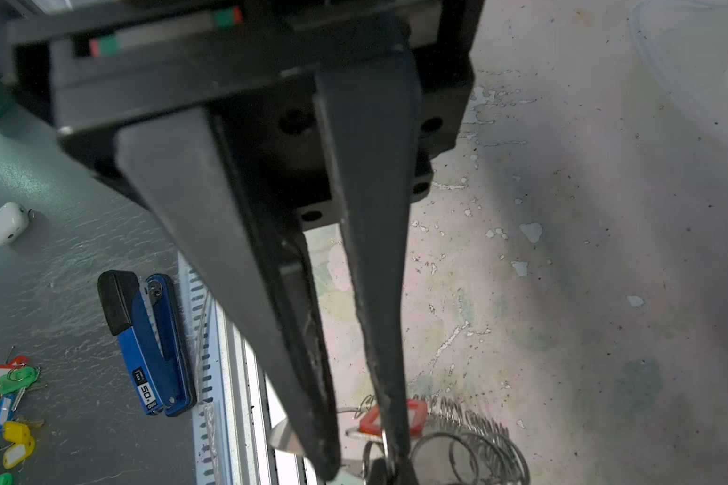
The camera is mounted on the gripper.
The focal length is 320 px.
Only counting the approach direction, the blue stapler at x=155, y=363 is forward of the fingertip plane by 20 cm.
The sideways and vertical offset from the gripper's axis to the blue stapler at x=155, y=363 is 24 cm left and 12 cm down.
